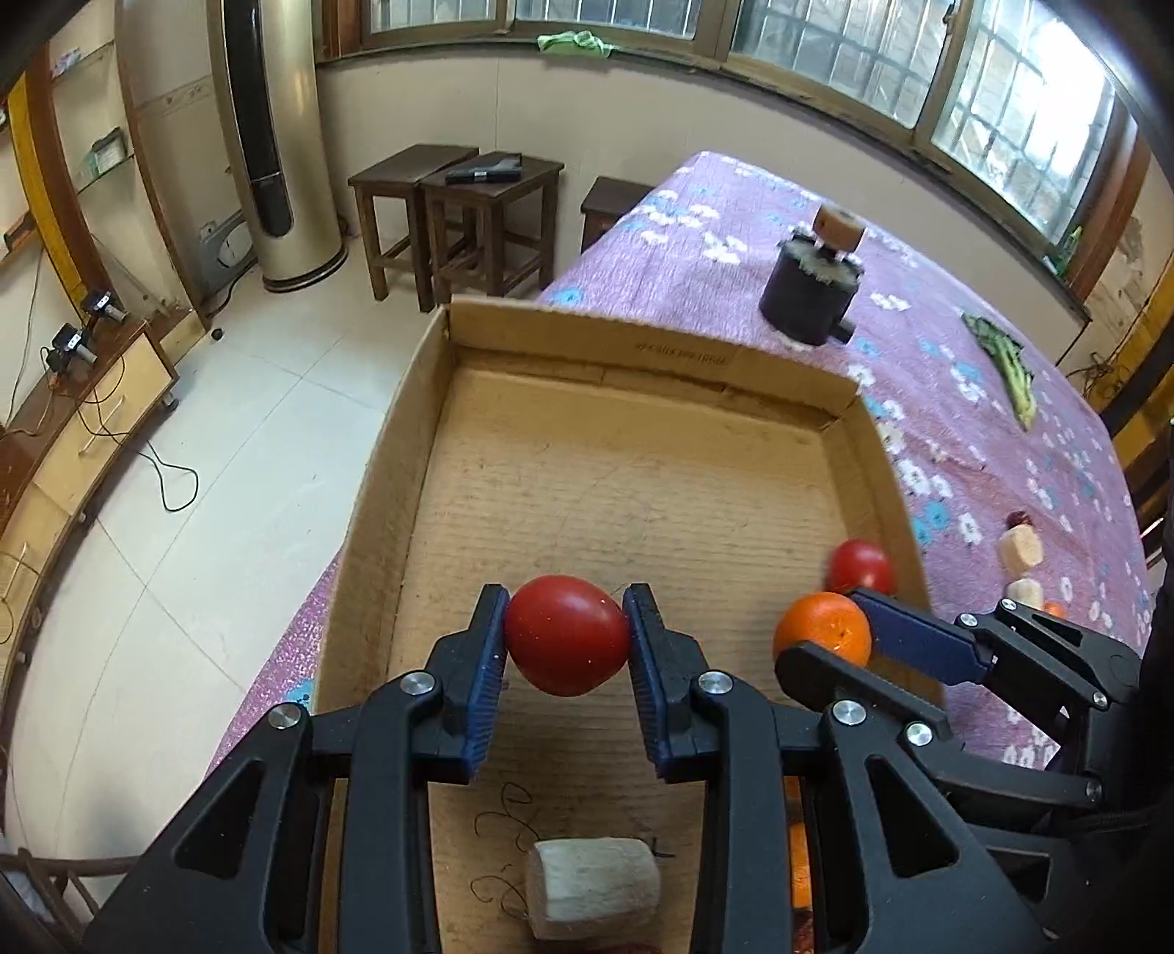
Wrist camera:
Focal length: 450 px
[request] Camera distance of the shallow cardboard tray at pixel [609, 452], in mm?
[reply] The shallow cardboard tray at pixel [609, 452] sits about 186 mm away.
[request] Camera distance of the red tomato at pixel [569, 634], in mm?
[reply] The red tomato at pixel [569, 634] sits about 99 mm away.
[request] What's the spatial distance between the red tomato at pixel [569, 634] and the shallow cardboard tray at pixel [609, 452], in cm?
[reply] Approximately 10.0 cm.
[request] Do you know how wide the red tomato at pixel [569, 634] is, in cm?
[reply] Approximately 2.8 cm.
